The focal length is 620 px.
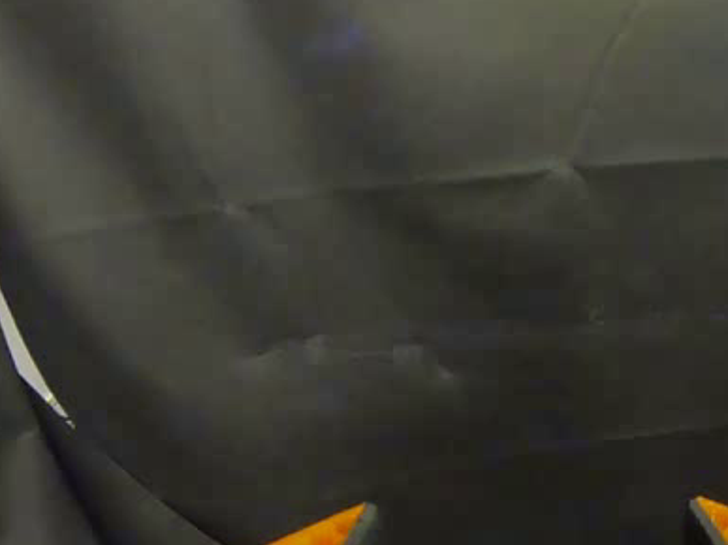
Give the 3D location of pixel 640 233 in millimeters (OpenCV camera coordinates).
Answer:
(272, -45, 566)

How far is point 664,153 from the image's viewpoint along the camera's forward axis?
0.53m

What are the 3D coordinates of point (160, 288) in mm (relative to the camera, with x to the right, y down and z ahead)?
(-201, 17, 581)

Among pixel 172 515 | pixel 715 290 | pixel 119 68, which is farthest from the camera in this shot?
pixel 172 515

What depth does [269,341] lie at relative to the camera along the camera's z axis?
0.62m

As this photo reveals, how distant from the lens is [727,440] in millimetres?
661

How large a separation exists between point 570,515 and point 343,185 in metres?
0.58

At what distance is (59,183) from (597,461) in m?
0.70

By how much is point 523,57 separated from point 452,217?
0.607 feet

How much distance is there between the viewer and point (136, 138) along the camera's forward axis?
524mm

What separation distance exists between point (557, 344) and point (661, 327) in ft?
0.38

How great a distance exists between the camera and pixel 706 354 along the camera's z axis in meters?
0.61

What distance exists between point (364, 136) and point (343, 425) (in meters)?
0.35

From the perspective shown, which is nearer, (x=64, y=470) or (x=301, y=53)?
(x=301, y=53)

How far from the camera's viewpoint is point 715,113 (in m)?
0.50

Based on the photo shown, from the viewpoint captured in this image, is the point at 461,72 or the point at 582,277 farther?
the point at 582,277

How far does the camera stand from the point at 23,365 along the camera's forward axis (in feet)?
1.86

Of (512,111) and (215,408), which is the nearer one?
(512,111)

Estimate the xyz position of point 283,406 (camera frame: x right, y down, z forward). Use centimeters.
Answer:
(-9.3, 16.3, 65.0)

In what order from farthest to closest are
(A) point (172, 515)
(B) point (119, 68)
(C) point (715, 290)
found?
(A) point (172, 515) → (C) point (715, 290) → (B) point (119, 68)

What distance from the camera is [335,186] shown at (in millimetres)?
568

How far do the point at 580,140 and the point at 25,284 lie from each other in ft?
1.84

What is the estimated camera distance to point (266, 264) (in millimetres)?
592
